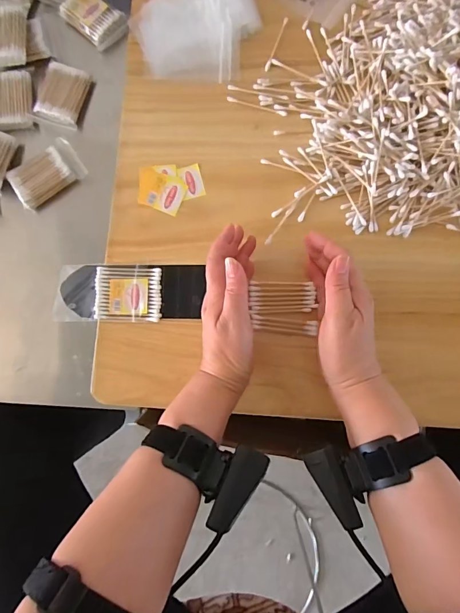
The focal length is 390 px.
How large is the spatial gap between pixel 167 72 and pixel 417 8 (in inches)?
11.44

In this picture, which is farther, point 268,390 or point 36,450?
point 36,450

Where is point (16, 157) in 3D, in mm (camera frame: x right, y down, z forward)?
(-284, -198, 522)

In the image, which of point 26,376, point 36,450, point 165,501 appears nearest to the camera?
point 165,501

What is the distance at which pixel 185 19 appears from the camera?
18.27 inches

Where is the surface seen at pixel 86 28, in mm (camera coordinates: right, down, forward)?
(-191, -370, 521)

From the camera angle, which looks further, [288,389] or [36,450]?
[36,450]

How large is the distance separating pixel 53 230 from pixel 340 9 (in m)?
0.44

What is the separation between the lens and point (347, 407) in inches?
13.60

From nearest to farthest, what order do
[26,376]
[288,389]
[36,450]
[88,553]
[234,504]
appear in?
[88,553]
[234,504]
[288,389]
[26,376]
[36,450]

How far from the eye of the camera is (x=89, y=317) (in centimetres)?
43.6

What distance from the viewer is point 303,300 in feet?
1.41

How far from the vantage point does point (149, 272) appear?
0.44 metres

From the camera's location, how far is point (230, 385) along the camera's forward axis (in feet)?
1.15

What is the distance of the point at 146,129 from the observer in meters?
0.46

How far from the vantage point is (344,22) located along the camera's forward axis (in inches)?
17.85

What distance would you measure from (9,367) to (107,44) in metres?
0.45

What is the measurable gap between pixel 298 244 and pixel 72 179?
30.5 centimetres

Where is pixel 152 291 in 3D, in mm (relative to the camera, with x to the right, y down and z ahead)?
(-86, -16, 436)

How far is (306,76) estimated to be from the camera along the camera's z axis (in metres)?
0.46

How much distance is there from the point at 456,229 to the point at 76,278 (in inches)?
16.80

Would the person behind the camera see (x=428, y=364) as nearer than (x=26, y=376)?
Yes

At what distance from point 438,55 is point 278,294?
0.957 ft
